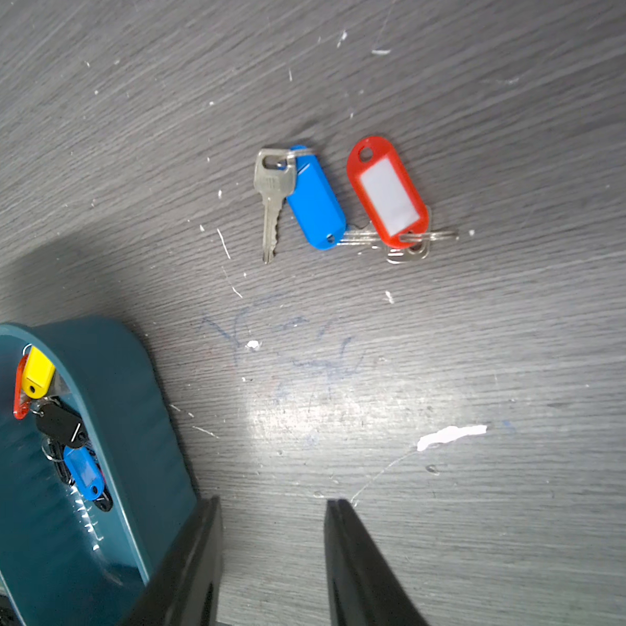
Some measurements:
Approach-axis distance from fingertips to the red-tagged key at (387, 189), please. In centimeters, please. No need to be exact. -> 10 cm
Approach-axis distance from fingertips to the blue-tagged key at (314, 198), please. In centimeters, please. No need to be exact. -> 11 cm
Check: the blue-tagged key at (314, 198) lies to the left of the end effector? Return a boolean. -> false
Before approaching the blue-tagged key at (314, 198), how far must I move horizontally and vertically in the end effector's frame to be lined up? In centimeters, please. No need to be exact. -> right 1 cm / up 6 cm
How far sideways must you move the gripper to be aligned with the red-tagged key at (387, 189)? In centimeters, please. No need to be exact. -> right 5 cm
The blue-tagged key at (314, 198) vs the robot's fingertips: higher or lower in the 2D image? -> higher
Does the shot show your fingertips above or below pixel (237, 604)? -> above
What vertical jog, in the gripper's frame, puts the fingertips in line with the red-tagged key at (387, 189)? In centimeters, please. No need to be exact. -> up 6 cm
